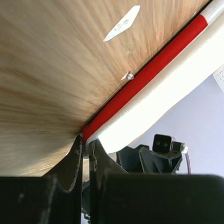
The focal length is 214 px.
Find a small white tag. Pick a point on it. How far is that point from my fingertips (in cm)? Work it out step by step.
Where the fingertips would meet: at (87, 141), depth ≈ 14.9 cm
Small white tag: at (122, 24), depth ≈ 7.4 cm
Ahead = object depth - fingertip depth = 7.4 - 14.9 = -7.5 cm
Right of the fingertips ≈ 1.4 cm
Down from the fingertips ≈ -5.0 cm
Distance = sqrt(ahead^2 + right^2 + down^2) = sqrt((-7.5)^2 + 1.4^2 + (-5.0)^2) = 9.1 cm
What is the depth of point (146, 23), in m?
0.087
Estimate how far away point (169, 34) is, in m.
0.118
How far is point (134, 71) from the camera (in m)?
0.124
